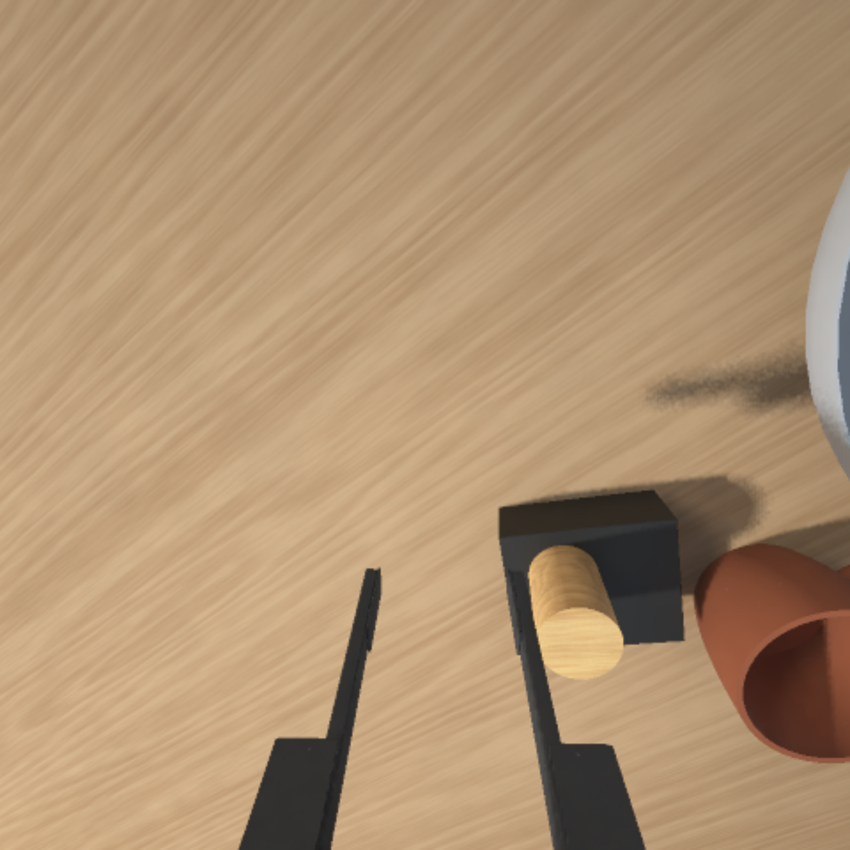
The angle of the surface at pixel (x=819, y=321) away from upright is 14 degrees.
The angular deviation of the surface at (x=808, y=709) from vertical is 3 degrees.
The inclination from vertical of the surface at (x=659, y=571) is 90 degrees.
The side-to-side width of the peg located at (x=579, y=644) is 0.036 m.
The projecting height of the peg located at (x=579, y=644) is 0.052 m.
